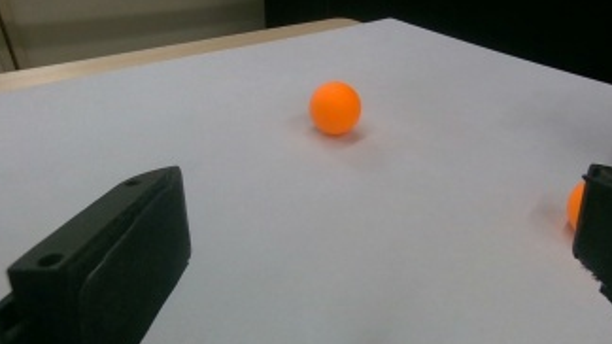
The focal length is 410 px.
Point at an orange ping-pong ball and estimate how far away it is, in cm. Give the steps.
Position in the image: (335, 104)
Edges: (335, 82), (335, 135)
Span in the image = 135 - 82 = 53 px
Actual span ~ 3.9 cm
Distance = focal length * actual span / span in the image = 410 * 3.9 / 53 = 30.2 cm
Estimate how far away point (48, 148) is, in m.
0.27
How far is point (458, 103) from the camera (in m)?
0.40
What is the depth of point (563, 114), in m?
0.40
